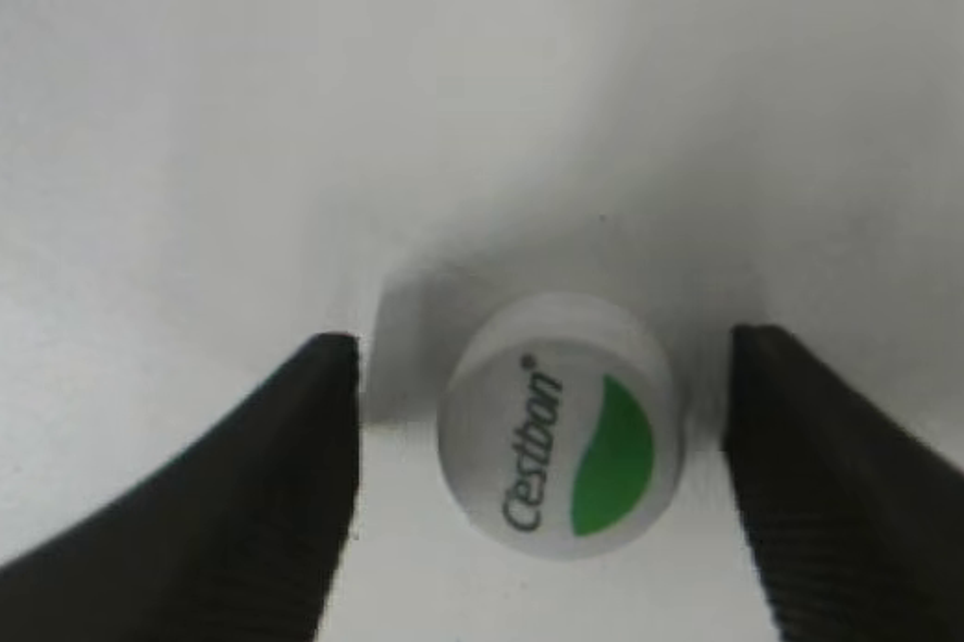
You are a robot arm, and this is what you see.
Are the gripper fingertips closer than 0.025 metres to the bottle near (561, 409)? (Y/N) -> Y.
